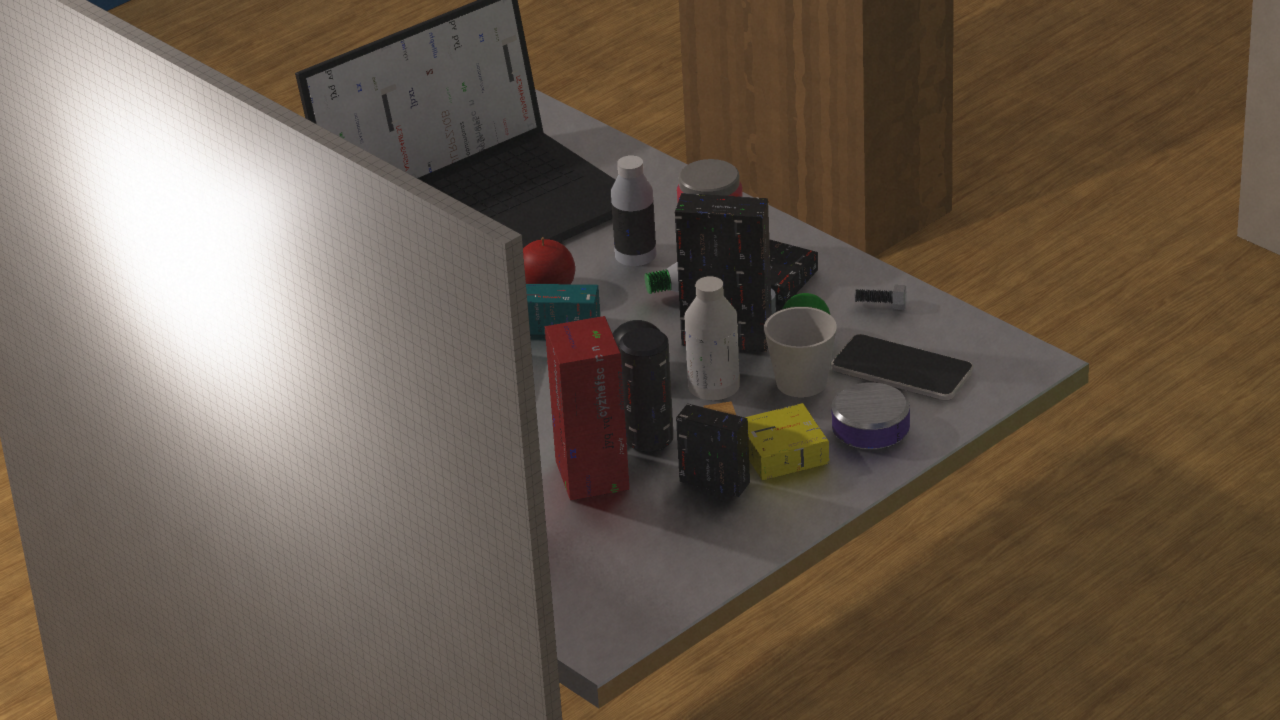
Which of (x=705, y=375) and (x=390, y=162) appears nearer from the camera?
(x=705, y=375)

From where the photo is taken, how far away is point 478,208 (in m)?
3.912

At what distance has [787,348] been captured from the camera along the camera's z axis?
3.530 meters

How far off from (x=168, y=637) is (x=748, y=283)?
78.4 centimetres

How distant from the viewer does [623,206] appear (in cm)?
376.9

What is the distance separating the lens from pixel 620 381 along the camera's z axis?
337.2 cm

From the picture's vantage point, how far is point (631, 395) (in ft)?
11.374

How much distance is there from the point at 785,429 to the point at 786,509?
10.5 centimetres

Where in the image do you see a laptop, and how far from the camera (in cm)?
(461,120), 397.8 cm

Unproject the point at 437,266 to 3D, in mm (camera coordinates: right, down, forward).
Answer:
(-184, -85, 2921)

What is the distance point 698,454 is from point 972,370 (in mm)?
363

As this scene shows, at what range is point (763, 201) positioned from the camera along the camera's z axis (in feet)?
11.731

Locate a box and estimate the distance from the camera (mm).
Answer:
(785,442), 3458 mm

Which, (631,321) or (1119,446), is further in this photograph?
(1119,446)

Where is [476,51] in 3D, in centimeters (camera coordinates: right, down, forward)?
(-20.1, -38.0, 396.4)

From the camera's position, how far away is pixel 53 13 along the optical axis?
10.669 ft

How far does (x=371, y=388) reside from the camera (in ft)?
10.193

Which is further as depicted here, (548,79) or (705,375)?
(548,79)

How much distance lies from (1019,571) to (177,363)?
1.540 metres
